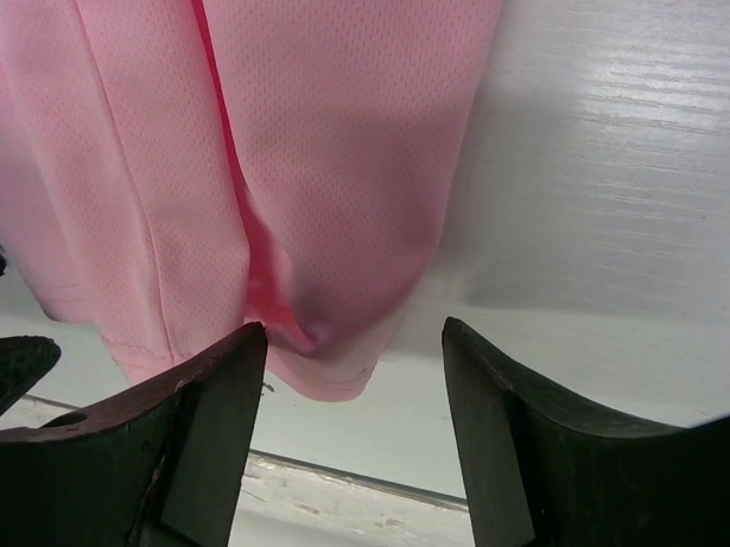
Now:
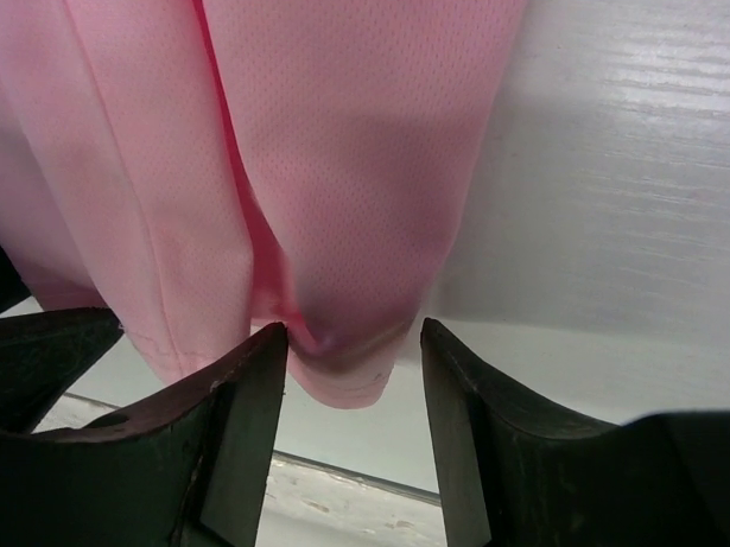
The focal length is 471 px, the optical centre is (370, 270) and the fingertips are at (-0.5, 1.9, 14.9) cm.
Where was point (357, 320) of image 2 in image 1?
[347, 315]
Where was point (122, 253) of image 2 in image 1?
[117, 259]
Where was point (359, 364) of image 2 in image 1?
[345, 360]
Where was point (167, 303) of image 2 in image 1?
[166, 304]
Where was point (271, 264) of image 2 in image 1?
[265, 262]
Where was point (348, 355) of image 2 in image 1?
[336, 350]
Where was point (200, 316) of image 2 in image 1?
[193, 316]
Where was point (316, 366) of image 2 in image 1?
[306, 361]
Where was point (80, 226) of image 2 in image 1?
[75, 235]
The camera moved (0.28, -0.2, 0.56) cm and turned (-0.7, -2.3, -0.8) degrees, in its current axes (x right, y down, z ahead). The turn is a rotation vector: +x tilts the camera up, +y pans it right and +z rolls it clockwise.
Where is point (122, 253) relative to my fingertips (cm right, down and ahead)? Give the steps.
In image 1: (117, 259)
Lens distortion: small
Without the rotation = (117, 259) rotated by (0.7, 2.3, 0.8) degrees = (141, 250)
Shift in x = 141 - 122 = 19 px
Pixels from centre = 141 - 370 = -229 px
Depth = (focal length · move right - pixels from centre · move ahead) / shift = (471 · 0.28 - (-229) · 0.56) / 19 = (131.88 - (-128.24)) / 19 = 260.12 / 19 = 13.7 cm
Right of the camera = (x - centre x) · depth / focal length = (122 - 370) · 13.7 / 471 = -7.2 cm
Down from the camera = (y - centre y) · depth / focal length = (253 - 270) · 13.7 / 471 = -0.5 cm
From the fingertips = (right, down, depth) - fingertips = (-7.2, -0.5, 13.7) - (-0.5, 1.9, 14.9) = (-6.7, -2.4, -1.2) cm
Would the fingertips close on that exact spot? no
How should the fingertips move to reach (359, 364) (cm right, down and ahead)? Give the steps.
In image 1: (345, 360)
Lens distortion: small
Without the rotation = (345, 360) rotated by (0.7, 2.3, 0.8) degrees = (363, 354)
Shift in y = 354 - 364 = -10 px
Pixels from centre = 354 - 270 = 84 px
Depth = (focal length · move down - pixels from centre · move ahead) / shift = (471 · (-0.2) - 84 · 0.56) / (-10) = (-94.2 - 47.04) / (-10) = -141.24 / (-10) = 14.1 cm
Right of the camera = (x - centre x) · depth / focal length = (359 - 370) · 14.1 / 471 = -0.3 cm
Down from the camera = (y - centre y) · depth / focal length = (364 - 270) · 14.1 / 471 = 2.8 cm
From the fingertips = (right, down, depth) - fingertips = (-0.3, 2.8, 14.1) - (-0.5, 1.9, 14.9) = (0.2, 0.9, -0.8) cm
Would the fingertips close on that exact spot? yes
